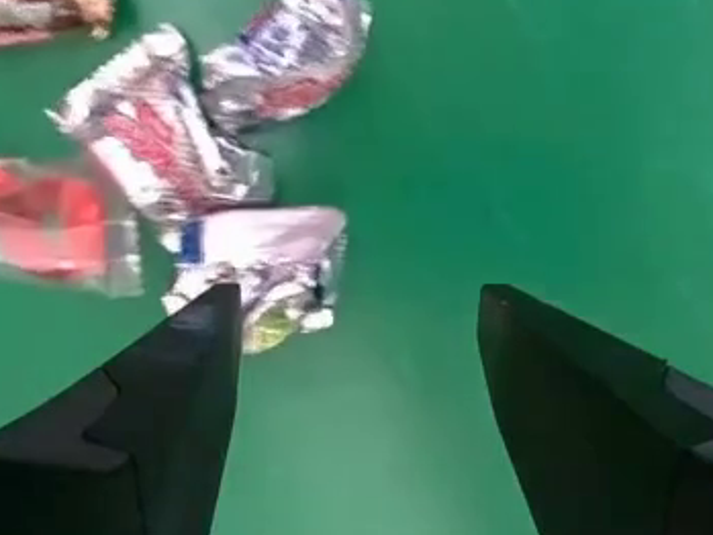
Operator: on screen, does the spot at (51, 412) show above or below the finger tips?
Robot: In the photo, the spot at (51, 412) is below the finger tips.
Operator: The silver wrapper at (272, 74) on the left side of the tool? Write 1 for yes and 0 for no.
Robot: 1
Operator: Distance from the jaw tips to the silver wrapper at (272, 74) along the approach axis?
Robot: I'd say 53 mm.
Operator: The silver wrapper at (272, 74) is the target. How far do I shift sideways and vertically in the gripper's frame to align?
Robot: It's 20 mm to the left and 32 mm up.
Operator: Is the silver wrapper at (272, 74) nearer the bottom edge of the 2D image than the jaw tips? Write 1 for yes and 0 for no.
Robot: 0.
